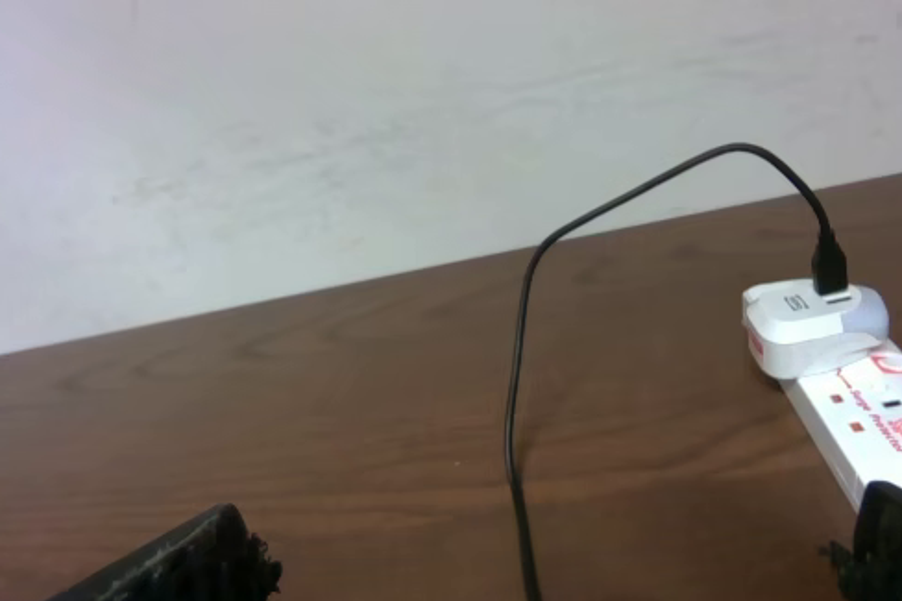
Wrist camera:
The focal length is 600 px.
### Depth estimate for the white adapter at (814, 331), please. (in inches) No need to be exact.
12 in

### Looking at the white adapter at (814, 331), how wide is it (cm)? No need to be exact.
7 cm

